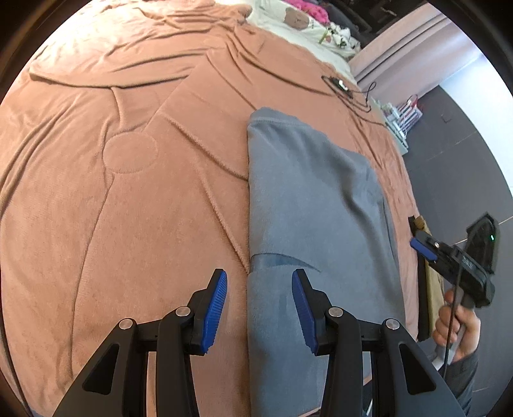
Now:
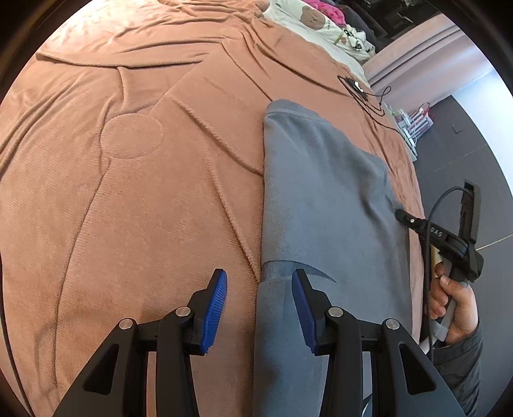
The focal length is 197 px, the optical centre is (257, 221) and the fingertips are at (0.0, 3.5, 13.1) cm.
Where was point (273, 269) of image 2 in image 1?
[259, 261]
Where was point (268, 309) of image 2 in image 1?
[259, 303]
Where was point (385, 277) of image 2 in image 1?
[372, 265]
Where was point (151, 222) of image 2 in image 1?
[152, 225]
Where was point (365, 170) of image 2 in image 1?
[346, 167]
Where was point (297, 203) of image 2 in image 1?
[280, 202]
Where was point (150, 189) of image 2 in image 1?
[150, 197]
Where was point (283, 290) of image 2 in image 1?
[271, 281]
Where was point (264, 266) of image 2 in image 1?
[252, 259]
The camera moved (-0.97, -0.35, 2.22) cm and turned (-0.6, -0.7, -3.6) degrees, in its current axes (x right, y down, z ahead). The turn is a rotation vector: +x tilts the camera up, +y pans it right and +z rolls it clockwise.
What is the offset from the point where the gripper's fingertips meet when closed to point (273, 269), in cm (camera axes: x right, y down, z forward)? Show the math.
Match in image 1: (259, 261)
Lens distortion: small
Corrected for the turn = (259, 261) rotated by (0.6, 0.7, 3.6) degrees = (259, 259)
Parallax in x = 259 - 273 = -14 px
Pixels from centre = 259 - 257 = 2 px
Depth = (focal length * move right - pixels from centre * move ahead) / parallax = (197 * (-0.97) - 2 * 2.22) / (-14) = (-191.09 - 4.44) / (-14) = -195.53 / (-14) = 14.0 cm
Right of the camera = (x - centre x) * depth / focal length = (273 - 257) * 14.0 / 197 = 1.1 cm
Down from the camera = (y - centre y) * depth / focal length = (269 - 221) * 14.0 / 197 = 3.4 cm
From the fingertips = (right, down, depth) - fingertips = (1.1, 3.4, 14.0) - (0.0, 3.5, 13.1) = (1.1, -0.1, 0.9) cm
If I closed now, would that point be between the fingertips? maybe
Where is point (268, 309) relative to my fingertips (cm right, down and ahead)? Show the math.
Match in image 1: (259, 303)
Lens distortion: too large to triangulate
Depth ≈ 12.4 cm
Right of the camera ≈ 0.8 cm
Down from the camera ≈ 5.9 cm
From the fingertips = (right, down, depth) - fingertips = (0.8, 5.9, 12.4) - (0.0, 3.5, 13.1) = (0.8, 2.4, -0.7) cm
If I closed now, would that point be between the fingertips? no
